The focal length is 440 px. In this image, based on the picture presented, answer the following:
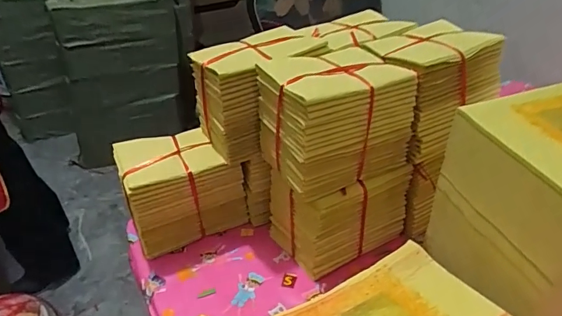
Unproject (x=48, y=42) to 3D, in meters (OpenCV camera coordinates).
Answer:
(-1.126, -0.559, 2.141)

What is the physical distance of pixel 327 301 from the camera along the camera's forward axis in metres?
0.458

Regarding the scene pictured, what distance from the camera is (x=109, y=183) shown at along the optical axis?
2126mm

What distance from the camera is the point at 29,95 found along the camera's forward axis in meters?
2.383

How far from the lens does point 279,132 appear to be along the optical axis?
539 millimetres

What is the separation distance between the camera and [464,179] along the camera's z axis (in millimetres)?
458

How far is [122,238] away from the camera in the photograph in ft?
5.979

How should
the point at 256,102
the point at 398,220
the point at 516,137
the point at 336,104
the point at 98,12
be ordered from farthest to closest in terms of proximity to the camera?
the point at 98,12
the point at 398,220
the point at 256,102
the point at 336,104
the point at 516,137

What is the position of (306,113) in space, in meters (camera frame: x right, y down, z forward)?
(0.027, -0.047, 0.471)

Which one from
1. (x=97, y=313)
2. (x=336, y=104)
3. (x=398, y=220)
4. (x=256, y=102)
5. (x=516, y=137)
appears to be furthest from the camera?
(x=97, y=313)

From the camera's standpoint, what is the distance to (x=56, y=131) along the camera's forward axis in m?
2.390

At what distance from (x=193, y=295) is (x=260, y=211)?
0.530ft

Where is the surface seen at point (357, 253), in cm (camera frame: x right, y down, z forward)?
(10.8, 13.6, 63.0)

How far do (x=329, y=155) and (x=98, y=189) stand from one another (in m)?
1.853

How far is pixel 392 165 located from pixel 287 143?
147mm

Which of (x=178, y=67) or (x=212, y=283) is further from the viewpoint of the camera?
(x=178, y=67)

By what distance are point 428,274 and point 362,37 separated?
34.3cm

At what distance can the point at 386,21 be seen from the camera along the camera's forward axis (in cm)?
67.5

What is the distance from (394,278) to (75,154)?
2193mm

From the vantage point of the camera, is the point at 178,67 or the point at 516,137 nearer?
the point at 516,137

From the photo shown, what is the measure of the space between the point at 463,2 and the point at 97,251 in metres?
1.646

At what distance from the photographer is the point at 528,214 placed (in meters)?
0.386

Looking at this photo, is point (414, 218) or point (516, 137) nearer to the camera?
point (516, 137)
